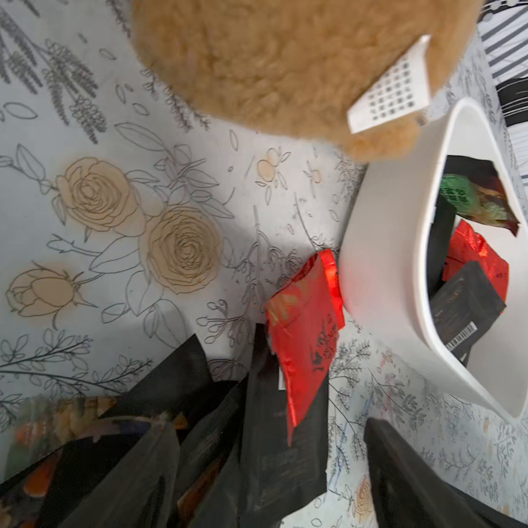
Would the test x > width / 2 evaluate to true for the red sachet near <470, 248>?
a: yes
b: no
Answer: a
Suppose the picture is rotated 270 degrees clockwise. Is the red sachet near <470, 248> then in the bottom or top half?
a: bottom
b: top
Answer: b
